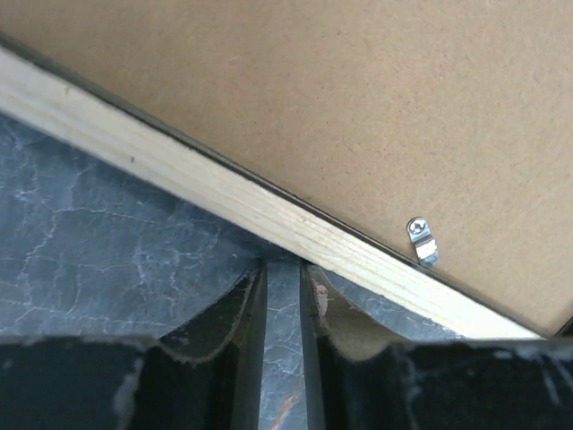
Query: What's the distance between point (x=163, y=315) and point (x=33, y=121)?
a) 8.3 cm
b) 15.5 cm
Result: a
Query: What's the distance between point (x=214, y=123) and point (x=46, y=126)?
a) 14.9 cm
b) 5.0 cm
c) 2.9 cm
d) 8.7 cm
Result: b
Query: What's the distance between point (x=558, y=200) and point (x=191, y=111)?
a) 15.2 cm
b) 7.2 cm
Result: a
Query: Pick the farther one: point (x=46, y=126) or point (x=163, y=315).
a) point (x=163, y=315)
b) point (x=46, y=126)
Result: a
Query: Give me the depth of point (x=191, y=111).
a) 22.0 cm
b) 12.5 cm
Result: b
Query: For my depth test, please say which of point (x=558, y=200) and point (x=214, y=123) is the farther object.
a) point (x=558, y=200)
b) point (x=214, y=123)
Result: a
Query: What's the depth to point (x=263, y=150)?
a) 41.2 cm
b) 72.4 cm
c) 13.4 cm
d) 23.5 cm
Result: c
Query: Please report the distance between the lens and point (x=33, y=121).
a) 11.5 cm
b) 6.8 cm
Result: a
